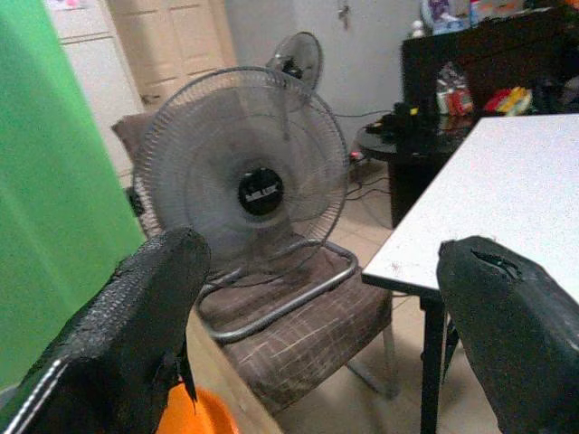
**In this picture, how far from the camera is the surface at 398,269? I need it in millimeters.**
I'd say 432 mm.

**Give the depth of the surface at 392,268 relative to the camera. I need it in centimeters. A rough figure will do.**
Depth: 44 cm.

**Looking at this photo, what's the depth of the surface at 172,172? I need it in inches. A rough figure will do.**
Roughly 25 in from the viewpoint.

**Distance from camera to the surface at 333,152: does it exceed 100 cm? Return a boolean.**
false

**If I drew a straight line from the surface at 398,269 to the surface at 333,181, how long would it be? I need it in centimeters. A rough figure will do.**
They're about 41 cm apart.

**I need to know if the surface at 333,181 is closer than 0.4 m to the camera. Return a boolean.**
false

